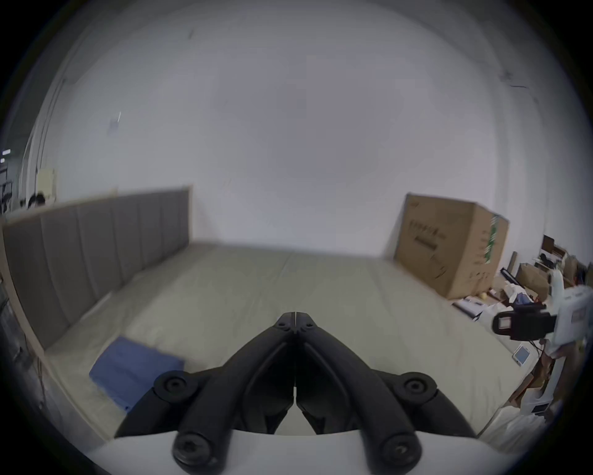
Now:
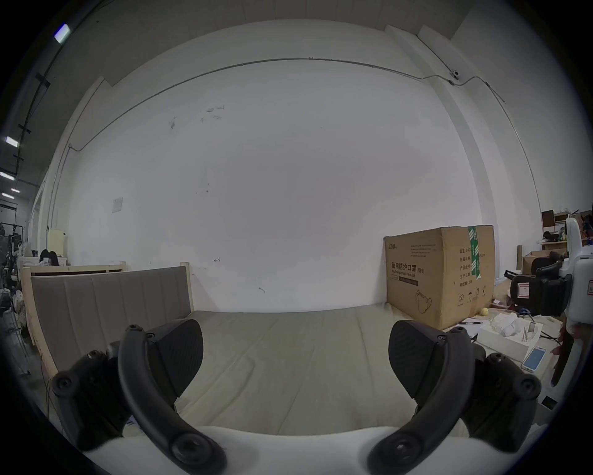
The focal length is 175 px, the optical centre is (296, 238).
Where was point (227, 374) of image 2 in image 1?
[248, 322]
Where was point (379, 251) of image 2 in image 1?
[399, 205]
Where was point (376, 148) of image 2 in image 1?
[416, 105]
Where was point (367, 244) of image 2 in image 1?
[390, 196]
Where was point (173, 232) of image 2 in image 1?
[177, 152]
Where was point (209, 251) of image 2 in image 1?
[218, 174]
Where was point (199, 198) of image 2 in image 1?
[213, 115]
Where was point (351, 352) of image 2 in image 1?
[374, 302]
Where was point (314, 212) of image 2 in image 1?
[344, 149]
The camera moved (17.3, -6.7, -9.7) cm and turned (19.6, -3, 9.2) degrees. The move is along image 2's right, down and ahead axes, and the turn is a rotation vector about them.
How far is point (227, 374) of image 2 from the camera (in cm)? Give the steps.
In image 1: (248, 322)
Lens distortion: too large to triangulate
Estimated depth ≈ 45.4 cm
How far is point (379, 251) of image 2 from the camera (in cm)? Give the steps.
In image 1: (399, 205)
Lens distortion: too large to triangulate
Estimated depth ≈ 121.5 cm
